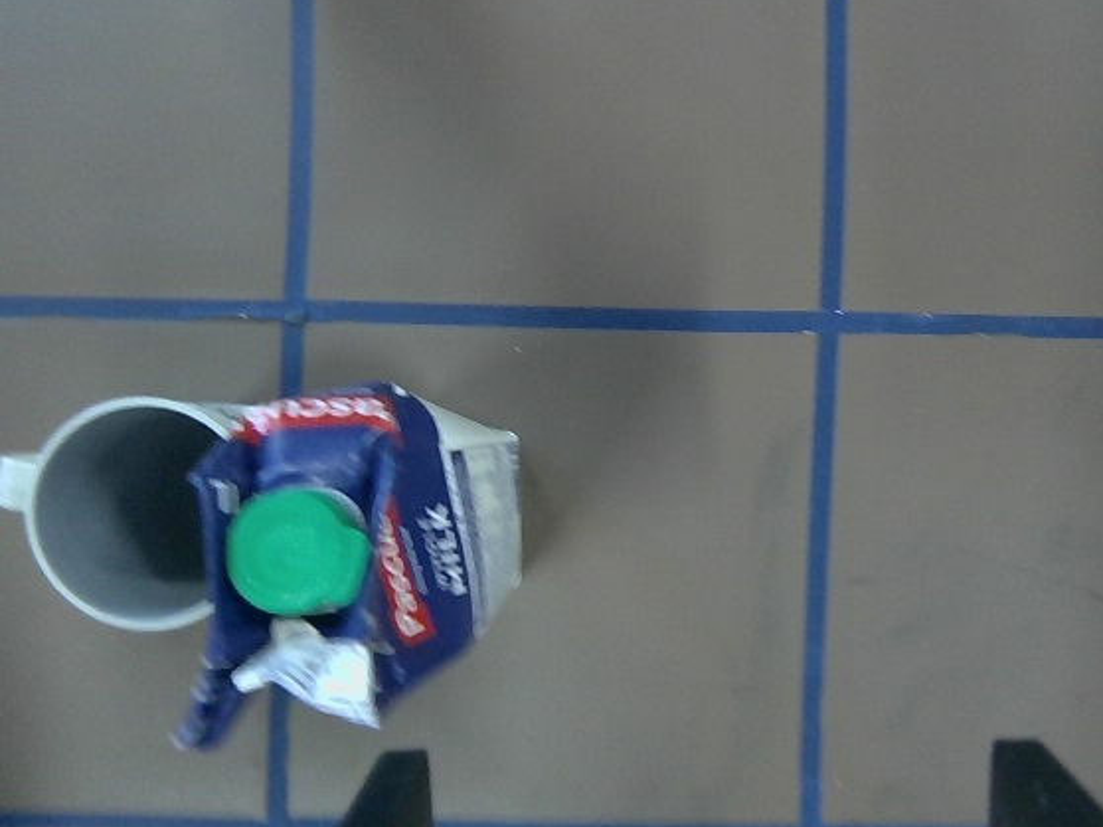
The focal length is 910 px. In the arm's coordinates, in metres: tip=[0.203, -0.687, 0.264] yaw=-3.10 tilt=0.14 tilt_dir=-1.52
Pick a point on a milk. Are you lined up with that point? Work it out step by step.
Milk: pixel (356, 560)
Going straight down, the gripper lands at: (666, 583)
Error right in the image ~ -0.081 m
Error up in the image ~ 0.031 m
Image right, in the arm's axes = (cos(yaw), sin(yaw)) = (cos(-3.10), sin(-3.10)) = (-0.999, -0.042)
Image up, in the arm's axes = (-sin(yaw), cos(yaw)) = (0.042, -0.999)
Move = error right * image right + error up * image up = -0.081 * (-0.999, -0.042) + 0.031 * (0.042, -0.999) = (0.082, -0.028) m
Target = tip + move = (0.203, -0.687) + (0.082, -0.028) = (0.285, -0.715) m
Length of the move = sqrt(0.082**2 + (-0.028)**2) = 0.087 m
Lined up (within 0.02 m)? 0.087 >= 0.02, so no
